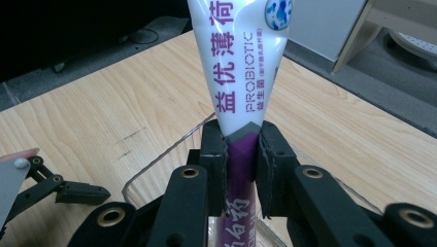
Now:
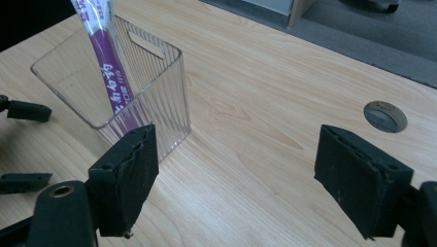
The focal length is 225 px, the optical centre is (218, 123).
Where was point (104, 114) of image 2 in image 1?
hidden
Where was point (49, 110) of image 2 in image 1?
[108, 195]
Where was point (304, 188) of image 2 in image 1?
out of view
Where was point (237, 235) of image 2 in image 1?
out of view
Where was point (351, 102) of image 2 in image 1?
out of view
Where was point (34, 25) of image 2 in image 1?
[80, 35]
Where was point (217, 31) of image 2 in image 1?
[313, 102]
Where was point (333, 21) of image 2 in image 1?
[381, 73]
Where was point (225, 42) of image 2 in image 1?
[325, 120]
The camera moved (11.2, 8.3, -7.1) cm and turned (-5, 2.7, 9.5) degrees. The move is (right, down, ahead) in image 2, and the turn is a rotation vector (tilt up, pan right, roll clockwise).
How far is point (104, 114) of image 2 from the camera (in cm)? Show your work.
Match in image 1: hidden, so can't triangulate
Depth by eye ≈ 28.0 cm
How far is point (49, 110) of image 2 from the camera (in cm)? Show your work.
Match in image 1: (108, 195)
Lens distortion: small
Corrected for the turn = (108, 195) rotated by (5, -2.7, -9.5) degrees = (110, 193)
Disparity in y = 193 - 110 = 83 px
Pixels from centre = 193 - 123 = 70 px
Depth = (focal length * move down - pixels from centre * move ahead) / disparity = (225 * 8.3 - 70 * (-7.1)) / 83 = (1867.5 - (-497)) / 83 = 2364.5 / 83 = 28.5 cm
